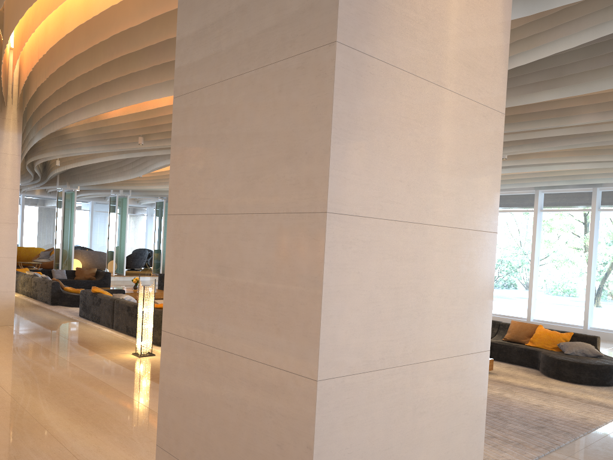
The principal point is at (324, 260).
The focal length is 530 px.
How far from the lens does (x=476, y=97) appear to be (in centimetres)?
260

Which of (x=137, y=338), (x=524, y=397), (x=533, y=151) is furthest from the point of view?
(x=533, y=151)

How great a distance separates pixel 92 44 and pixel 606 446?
267 inches

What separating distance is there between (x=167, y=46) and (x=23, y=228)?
23.3 meters

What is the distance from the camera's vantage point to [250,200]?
90.7 inches

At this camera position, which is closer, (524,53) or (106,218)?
(524,53)

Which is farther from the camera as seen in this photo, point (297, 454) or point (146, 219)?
point (146, 219)

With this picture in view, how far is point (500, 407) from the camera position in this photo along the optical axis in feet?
20.2

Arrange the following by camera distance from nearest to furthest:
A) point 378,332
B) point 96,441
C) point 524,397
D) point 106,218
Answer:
point 378,332 → point 96,441 → point 524,397 → point 106,218

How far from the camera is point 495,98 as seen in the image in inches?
107

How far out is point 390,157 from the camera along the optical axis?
2.18 m

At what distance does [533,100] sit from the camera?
5.95 metres

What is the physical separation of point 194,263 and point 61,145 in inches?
423

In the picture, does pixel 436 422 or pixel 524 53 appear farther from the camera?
pixel 524 53

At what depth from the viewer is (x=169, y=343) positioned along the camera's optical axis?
2.81 meters

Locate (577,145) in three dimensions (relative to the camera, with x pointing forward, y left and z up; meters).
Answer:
(8.14, -3.88, 1.77)

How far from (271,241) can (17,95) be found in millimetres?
9659

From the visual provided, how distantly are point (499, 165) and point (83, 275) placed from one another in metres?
16.6

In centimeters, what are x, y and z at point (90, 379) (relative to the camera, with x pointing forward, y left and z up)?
(643, 284, -144)

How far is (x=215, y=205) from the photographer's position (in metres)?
2.51

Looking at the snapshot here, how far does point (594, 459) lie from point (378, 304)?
373cm

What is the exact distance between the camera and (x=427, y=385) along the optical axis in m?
2.45

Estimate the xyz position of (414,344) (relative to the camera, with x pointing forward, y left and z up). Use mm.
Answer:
(2364, -399, -371)
